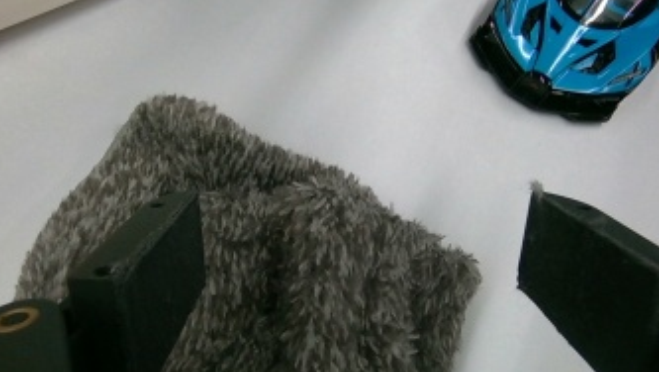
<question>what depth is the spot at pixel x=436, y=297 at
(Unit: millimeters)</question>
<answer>Somewhere near 125 mm.</answer>
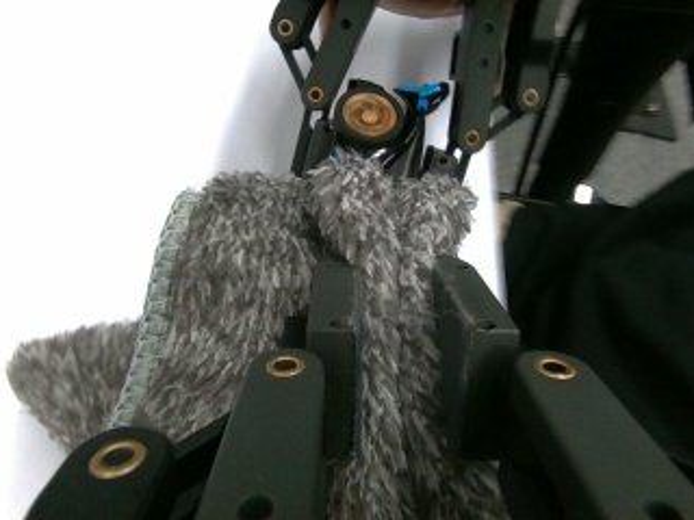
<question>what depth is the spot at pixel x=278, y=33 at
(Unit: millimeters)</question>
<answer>Somewhere near 151 mm.</answer>
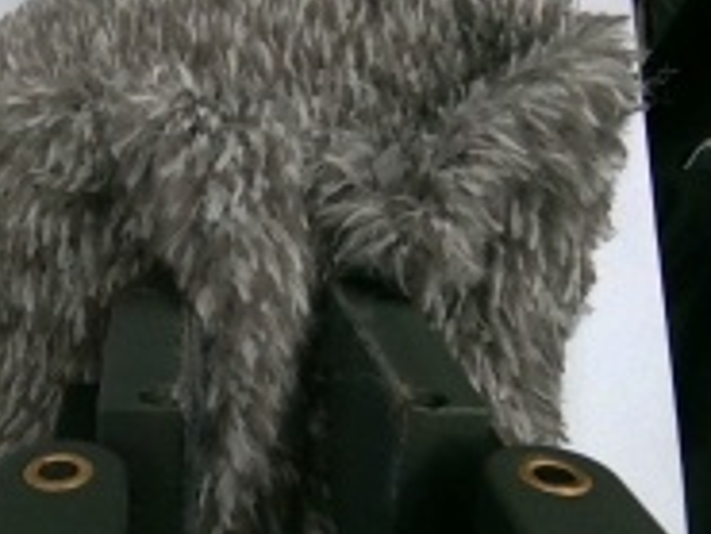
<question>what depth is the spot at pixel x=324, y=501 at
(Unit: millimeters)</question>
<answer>Somewhere near 95 mm.</answer>
